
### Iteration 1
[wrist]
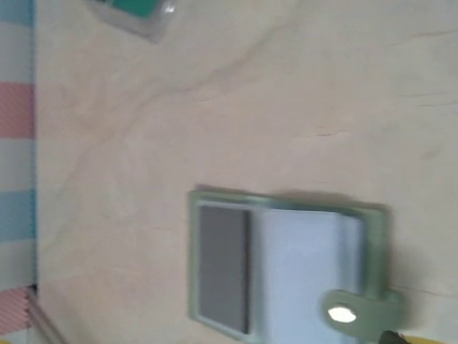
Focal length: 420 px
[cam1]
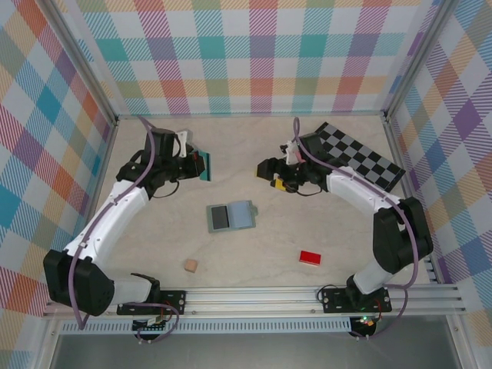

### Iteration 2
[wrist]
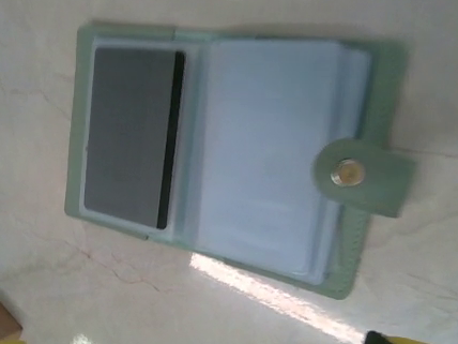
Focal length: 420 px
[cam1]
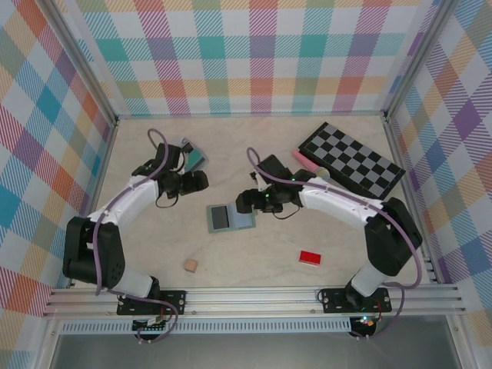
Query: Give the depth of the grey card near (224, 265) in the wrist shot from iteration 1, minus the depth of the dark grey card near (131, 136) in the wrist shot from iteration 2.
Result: 4 in.
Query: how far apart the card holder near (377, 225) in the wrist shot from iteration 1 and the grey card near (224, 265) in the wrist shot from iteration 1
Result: Approximately 5 in.
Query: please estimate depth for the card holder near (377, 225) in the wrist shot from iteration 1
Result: Approximately 9 in.
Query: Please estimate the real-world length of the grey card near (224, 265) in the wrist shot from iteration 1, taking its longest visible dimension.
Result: Approximately 3 in.
